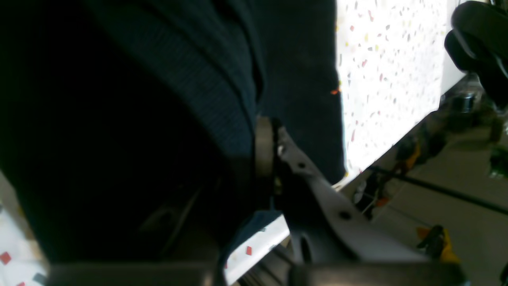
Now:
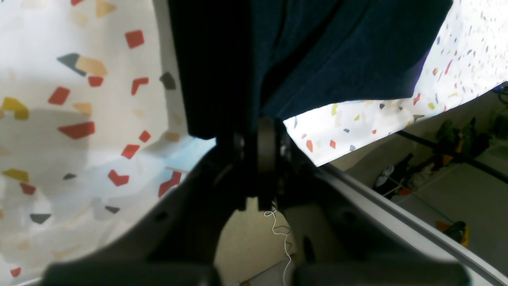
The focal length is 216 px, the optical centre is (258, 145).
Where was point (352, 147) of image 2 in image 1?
[270, 248]
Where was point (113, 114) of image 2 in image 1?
out of view
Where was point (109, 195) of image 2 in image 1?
out of view
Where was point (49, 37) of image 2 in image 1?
out of view
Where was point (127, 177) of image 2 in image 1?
out of view
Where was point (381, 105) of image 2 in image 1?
hidden
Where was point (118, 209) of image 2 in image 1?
out of view
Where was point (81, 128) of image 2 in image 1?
out of view
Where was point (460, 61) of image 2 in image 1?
[364, 126]
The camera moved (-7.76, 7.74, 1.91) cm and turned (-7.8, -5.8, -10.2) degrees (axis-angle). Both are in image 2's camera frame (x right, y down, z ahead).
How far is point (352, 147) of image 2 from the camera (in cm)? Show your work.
In image 1: (270, 248)
Lens distortion: small
Corrected for the turn = (270, 248) rotated by (7.8, 5.8, 10.2) degrees = (276, 217)
Shift in x = 276 − 352 = -76 px
Pixels from centre = 276 − 258 = 18 px
Depth = (focal length × move right − pixels from centre × move ahead) / shift = (216 × (-7.76) − 18 × 1.91) / (-76) = (-1676.16 − 34.38) / (-76) = -1710.54 / (-76) = 22.5 cm
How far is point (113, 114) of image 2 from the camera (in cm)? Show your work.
In image 1: out of view, so can't triangulate
Depth ≈ 11.9 cm
